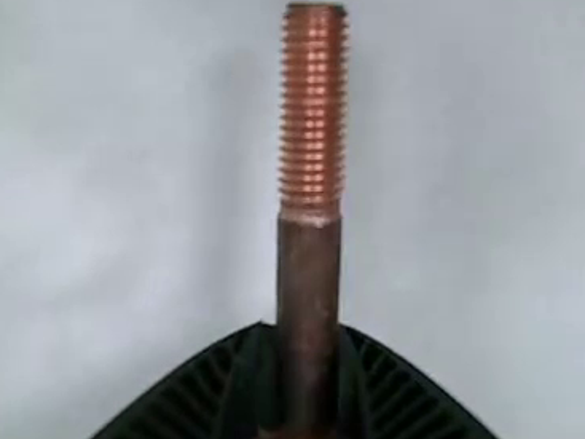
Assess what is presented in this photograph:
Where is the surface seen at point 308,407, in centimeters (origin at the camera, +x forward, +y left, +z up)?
(12.5, -0.3, -3.3)

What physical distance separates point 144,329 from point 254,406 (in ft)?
0.205

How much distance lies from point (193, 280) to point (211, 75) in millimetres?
49

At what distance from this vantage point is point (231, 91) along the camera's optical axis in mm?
161

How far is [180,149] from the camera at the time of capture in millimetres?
163

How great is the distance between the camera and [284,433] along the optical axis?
0.125 metres

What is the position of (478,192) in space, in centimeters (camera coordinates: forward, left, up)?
(18.7, -4.9, 0.7)

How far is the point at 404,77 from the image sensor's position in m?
0.170

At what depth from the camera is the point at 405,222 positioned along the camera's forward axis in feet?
0.605

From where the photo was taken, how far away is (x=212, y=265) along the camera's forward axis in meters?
0.175

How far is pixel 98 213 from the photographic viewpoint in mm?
163

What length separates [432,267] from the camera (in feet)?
0.629

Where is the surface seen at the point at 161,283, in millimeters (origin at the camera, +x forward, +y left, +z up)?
(173, 31, -15)

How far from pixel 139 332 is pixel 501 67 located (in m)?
0.109

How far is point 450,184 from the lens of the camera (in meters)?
0.183

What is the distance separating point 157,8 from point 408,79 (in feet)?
0.194

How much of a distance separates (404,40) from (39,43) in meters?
0.078
